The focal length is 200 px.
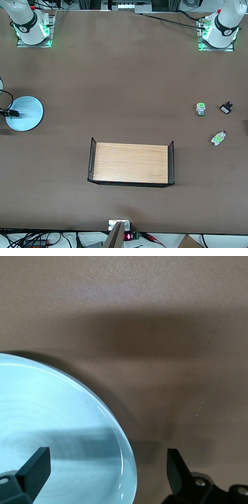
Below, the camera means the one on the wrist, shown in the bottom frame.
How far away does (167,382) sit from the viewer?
133 millimetres

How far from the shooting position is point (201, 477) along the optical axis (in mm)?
109

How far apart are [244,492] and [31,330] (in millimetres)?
150

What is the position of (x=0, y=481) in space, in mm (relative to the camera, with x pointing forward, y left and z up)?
(104, 65, -54)

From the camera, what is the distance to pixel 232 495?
95mm

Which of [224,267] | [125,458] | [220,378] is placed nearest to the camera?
[224,267]

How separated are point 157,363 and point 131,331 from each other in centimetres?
2.7

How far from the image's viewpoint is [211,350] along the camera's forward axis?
12.2 cm

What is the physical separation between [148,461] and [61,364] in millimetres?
99

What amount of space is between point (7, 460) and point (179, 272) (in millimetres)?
193

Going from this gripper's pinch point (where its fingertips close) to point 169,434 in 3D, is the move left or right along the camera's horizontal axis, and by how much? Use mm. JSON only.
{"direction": "right", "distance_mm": 44}

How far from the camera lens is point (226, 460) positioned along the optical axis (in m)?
0.147

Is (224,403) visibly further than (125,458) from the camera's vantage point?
No

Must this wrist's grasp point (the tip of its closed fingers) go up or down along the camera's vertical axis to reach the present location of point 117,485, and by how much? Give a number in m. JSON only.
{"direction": "down", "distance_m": 0.027}

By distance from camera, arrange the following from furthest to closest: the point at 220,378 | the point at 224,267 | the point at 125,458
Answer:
the point at 125,458
the point at 220,378
the point at 224,267

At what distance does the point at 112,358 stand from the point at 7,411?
94 millimetres

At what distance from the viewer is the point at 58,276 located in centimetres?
11.7

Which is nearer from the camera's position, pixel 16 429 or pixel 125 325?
pixel 125 325

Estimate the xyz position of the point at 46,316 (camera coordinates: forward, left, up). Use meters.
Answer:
(0.125, 0.049, 0.040)

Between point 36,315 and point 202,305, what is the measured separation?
10.1 centimetres

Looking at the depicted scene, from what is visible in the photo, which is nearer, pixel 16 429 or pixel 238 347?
pixel 238 347

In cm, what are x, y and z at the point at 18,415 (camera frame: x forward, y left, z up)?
(15.3, 8.2, -2.7)

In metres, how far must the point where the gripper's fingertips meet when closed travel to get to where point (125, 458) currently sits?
0.016

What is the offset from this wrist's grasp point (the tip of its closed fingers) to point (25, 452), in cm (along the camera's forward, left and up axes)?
(0.1, 7.1, 0.0)

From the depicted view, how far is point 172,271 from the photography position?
11.0 cm

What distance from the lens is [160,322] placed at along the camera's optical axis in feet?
0.396

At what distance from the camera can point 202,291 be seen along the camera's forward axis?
0.366 feet
